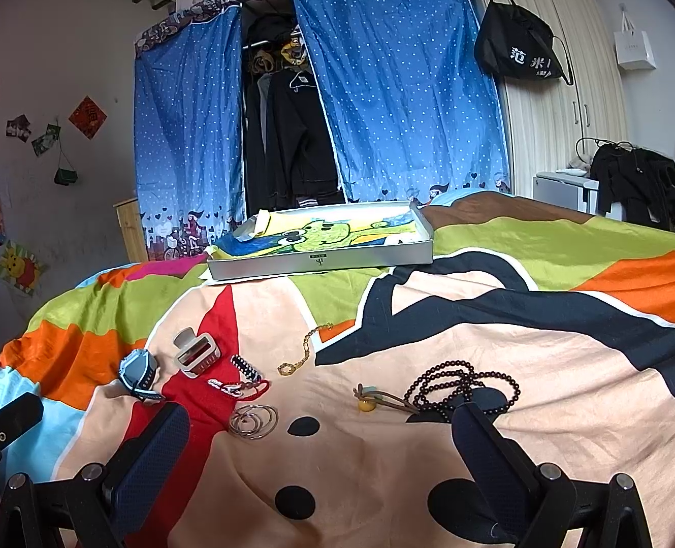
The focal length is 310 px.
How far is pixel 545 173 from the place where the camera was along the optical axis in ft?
3.200

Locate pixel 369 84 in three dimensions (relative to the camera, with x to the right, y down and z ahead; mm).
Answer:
(130, -739, 1046)

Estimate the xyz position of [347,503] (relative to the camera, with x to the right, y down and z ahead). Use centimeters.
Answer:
(0.9, 15.7, 17.3)

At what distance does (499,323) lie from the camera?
331 mm

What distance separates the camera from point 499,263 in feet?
1.393

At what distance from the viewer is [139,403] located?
0.888 ft

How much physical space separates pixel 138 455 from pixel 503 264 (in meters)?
0.473

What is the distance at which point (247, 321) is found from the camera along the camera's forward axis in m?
0.436

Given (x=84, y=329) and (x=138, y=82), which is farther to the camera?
(x=138, y=82)

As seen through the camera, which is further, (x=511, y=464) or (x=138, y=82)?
(x=138, y=82)

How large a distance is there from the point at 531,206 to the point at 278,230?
1.829 ft

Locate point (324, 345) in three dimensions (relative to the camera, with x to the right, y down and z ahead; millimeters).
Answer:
(-17, 91, 388)

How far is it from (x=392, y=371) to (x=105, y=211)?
8.934 feet

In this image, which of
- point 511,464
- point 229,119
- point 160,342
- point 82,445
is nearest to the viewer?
point 511,464

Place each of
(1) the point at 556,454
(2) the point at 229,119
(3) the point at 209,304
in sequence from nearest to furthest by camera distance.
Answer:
(1) the point at 556,454, (3) the point at 209,304, (2) the point at 229,119

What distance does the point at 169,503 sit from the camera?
16.0cm

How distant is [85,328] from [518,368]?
73.8 centimetres

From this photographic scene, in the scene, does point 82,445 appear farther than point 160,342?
No

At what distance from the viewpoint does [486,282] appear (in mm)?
409

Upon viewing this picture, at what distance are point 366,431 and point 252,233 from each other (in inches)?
19.28

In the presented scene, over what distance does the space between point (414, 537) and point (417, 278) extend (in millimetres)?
330

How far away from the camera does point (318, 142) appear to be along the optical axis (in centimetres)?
121.7

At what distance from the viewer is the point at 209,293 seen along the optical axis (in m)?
0.476
